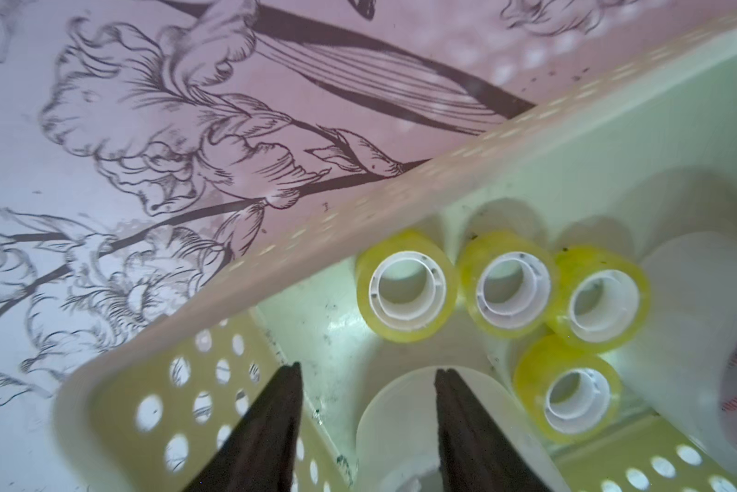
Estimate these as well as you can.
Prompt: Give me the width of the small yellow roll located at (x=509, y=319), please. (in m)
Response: About 0.044 m.

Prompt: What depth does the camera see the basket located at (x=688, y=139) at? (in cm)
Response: About 15.5 cm.

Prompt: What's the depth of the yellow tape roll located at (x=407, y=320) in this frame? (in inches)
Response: About 5.8 in.

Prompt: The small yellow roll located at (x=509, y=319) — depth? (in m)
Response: About 0.153 m.

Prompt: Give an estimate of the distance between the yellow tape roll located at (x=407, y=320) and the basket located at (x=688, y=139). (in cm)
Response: About 16.3 cm.

